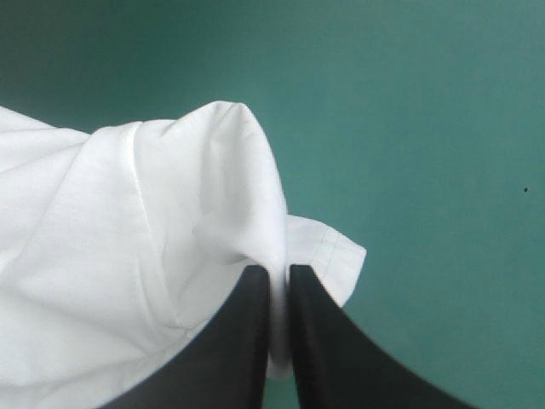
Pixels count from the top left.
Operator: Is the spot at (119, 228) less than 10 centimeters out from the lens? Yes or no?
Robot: No
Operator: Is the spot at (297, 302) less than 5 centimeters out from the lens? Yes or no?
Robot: No
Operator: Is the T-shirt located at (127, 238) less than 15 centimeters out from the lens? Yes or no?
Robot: No
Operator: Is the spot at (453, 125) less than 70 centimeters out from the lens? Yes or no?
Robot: Yes
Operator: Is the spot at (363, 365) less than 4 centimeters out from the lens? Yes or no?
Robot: No
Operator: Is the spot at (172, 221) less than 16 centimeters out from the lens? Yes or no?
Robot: No
